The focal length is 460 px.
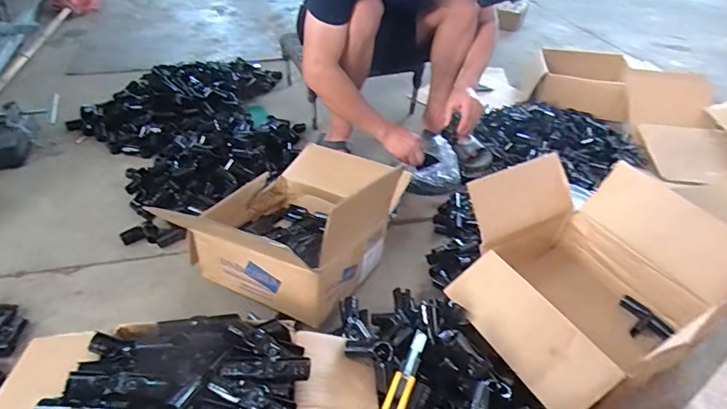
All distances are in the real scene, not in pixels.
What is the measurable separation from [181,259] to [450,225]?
67.8cm

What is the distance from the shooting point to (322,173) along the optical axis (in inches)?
47.60

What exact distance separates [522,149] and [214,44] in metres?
1.54

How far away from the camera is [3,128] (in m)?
1.37

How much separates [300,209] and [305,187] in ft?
0.20

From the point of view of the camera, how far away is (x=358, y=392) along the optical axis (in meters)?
0.72

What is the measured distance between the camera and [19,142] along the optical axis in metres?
1.34

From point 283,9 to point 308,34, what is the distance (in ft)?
5.66

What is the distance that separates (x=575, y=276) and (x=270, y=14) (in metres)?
2.22

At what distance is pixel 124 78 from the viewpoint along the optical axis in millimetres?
1875

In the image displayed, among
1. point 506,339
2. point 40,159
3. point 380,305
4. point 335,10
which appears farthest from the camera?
point 40,159

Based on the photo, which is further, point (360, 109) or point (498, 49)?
point (498, 49)

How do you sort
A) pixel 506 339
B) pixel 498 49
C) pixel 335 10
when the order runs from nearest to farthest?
pixel 506 339, pixel 335 10, pixel 498 49

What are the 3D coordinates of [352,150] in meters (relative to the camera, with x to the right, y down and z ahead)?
(-0.035, -0.171, 1.439)

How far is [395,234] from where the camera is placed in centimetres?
116.9

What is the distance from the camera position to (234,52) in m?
2.18

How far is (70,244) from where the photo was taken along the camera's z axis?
43.54 inches

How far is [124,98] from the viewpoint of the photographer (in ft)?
4.93

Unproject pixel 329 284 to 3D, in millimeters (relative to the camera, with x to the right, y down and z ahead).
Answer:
(-66, 153, 869)

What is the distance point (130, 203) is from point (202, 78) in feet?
2.29

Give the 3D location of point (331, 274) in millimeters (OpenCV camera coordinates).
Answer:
(-62, 132, 861)

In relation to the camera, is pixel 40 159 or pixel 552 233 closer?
pixel 552 233
